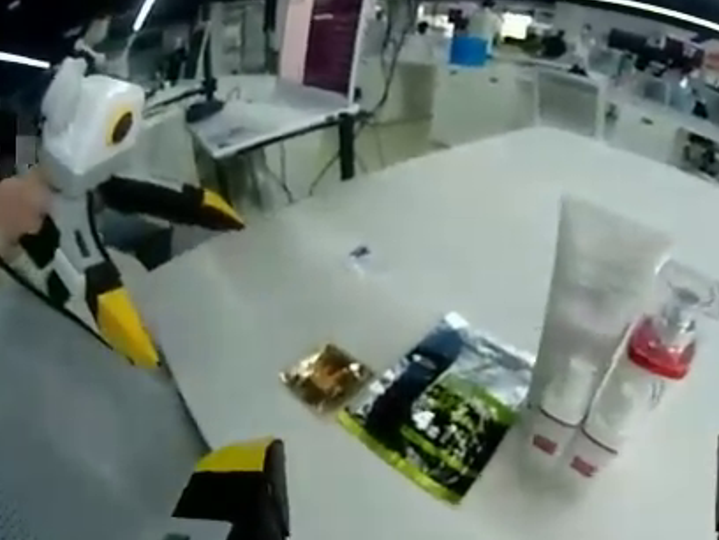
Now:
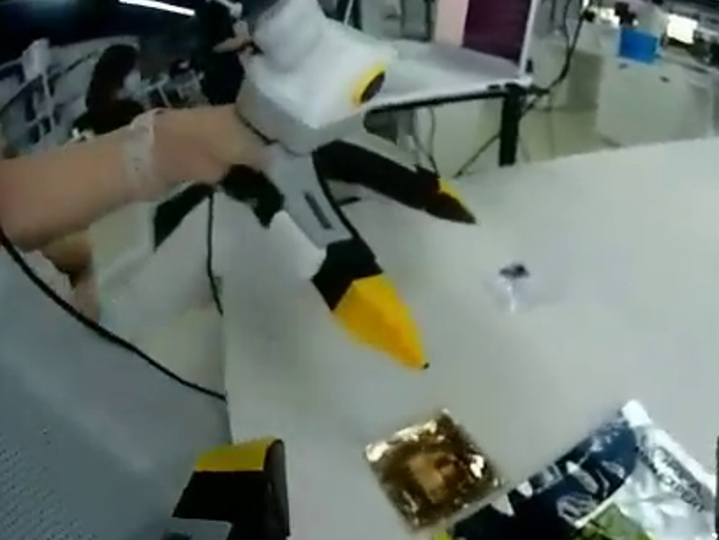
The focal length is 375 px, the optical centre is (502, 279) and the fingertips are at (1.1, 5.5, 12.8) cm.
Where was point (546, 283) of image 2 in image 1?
[385, 257]
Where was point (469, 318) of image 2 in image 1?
[332, 284]
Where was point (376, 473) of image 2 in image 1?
[287, 387]
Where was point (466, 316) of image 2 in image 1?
[330, 284]
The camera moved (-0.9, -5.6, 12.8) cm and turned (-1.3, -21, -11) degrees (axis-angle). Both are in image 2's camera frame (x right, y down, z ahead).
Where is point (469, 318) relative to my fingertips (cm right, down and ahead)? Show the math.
In image 1: (332, 284)
Lens distortion: small
Without the rotation = (332, 284) rotated by (1.3, 21, 11) degrees = (482, 258)
Parallax in y = 258 - 318 = -60 px
Pixels from centre = 258 - 279 = -21 px
Depth = (focal length * move down - pixels from centre * move ahead) / parallax = (375 * (-5.6) - (-21) * 12.8) / (-60) = (-2100 - (-268.8)) / (-60) = -1831.2 / (-60) = 30.5 cm
Right of the camera = (x - centre x) * depth / focal length = (469 - 502) * 30.5 / 375 = -2.7 cm
Down from the camera = (y - centre y) * depth / focal length = (318 - 279) * 30.5 / 375 = 3.2 cm
From the fingertips = (right, down, depth) - fingertips = (-2.7, 3.2, 30.5) - (1.1, 5.5, 12.8) = (-3.8, -2.3, 17.7) cm
Between the fingers? no
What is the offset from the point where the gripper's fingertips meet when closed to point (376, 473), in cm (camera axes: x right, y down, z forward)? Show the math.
In image 1: (287, 387)
Lens distortion: too large to triangulate
Depth by eye ≈ 19.4 cm
Right of the camera ≈ -7.5 cm
Down from the camera ≈ 11.7 cm
From the fingertips = (right, down, depth) - fingertips = (-7.5, 11.7, 19.4) - (1.1, 5.5, 12.8) = (-8.6, 6.2, 6.6) cm
Between the fingers? no
